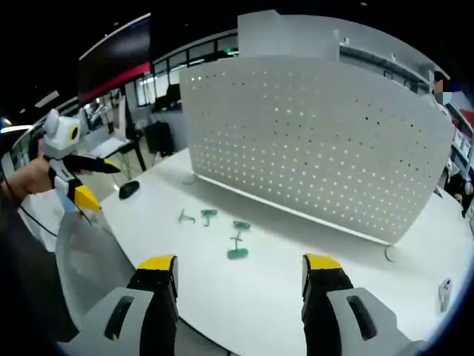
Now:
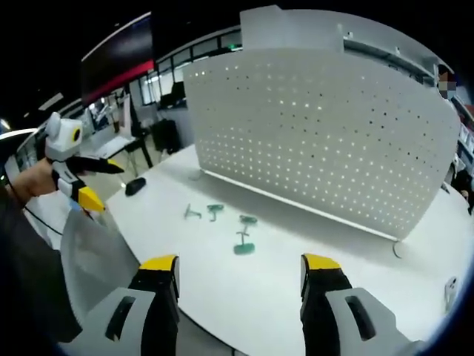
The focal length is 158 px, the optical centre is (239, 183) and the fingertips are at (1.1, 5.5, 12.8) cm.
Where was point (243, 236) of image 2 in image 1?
[236, 242]
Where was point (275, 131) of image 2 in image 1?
[270, 138]
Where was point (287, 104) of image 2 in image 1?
[282, 111]
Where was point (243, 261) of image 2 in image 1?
[237, 266]
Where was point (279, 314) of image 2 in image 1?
[275, 317]
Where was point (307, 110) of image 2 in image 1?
[302, 118]
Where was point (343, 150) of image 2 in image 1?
[336, 157]
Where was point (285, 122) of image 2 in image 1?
[279, 130]
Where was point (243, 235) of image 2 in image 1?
[236, 240]
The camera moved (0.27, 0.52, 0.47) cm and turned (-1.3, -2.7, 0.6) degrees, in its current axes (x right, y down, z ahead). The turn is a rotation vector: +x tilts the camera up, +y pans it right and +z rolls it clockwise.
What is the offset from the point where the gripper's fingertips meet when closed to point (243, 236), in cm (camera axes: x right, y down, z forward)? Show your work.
Match in image 1: (236, 242)
Lens distortion: small
Corrected for the turn = (236, 242) rotated by (1.3, 2.7, -0.6) degrees = (244, 238)
Disparity in y = 238 - 236 = 2 px, too small to triangulate
Estimated depth: about 34.0 cm
Right of the camera: about 0.7 cm
Down from the camera: about 12.0 cm
Offset = (right, down, depth) - fingertips = (0.7, 12.0, 34.0) - (1.1, 5.5, 12.8) = (-0.4, 6.5, 21.2) cm
Between the fingers? no
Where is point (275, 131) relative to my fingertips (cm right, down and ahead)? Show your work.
Match in image 1: (270, 138)
Lens distortion: small
Corrected for the turn = (270, 138) rotated by (1.3, 2.7, -0.6) degrees = (278, 133)
Disparity in x = 278 - 275 = 3 px, too small to triangulate
Estimated depth: about 32.1 cm
Right of the camera: about 7.8 cm
Down from the camera: about -11.2 cm
Offset = (right, down, depth) - fingertips = (7.8, -11.2, 32.1) - (1.1, 5.5, 12.8) = (6.7, -16.7, 19.3) cm
Between the fingers? no
